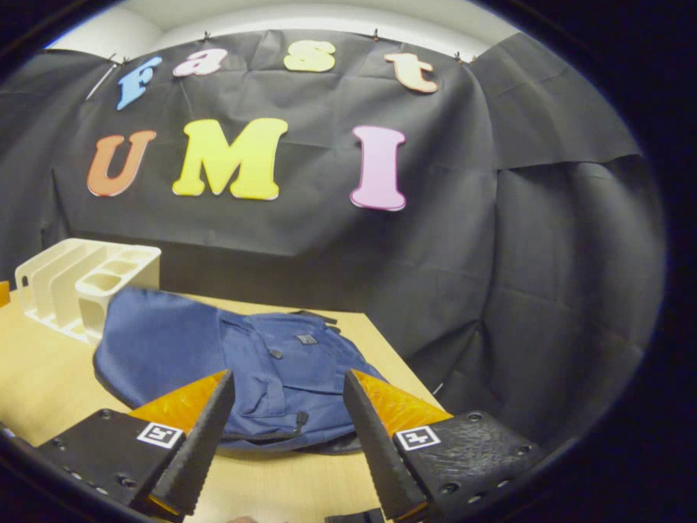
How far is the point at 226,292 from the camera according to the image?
716mm

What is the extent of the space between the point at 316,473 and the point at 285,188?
0.738 meters

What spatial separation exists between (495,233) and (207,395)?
2.697 ft

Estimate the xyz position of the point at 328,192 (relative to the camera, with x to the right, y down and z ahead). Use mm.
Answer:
(-48, -221, 692)

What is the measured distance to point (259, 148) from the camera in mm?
665

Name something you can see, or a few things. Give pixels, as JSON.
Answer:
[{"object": "zipped blue fabric schoolbag", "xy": [270, 368]}]

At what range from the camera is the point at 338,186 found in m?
0.690

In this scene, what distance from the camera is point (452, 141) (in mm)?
690

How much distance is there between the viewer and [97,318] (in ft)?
0.905

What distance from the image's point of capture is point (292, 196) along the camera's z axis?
69.2cm

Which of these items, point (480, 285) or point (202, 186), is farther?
point (480, 285)

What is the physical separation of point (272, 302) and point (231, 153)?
0.546 meters

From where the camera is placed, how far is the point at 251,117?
0.651m

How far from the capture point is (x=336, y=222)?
703 mm

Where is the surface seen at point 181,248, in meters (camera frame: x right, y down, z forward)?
(-0.500, -0.056, 0.653)

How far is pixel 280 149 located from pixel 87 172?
0.818 meters
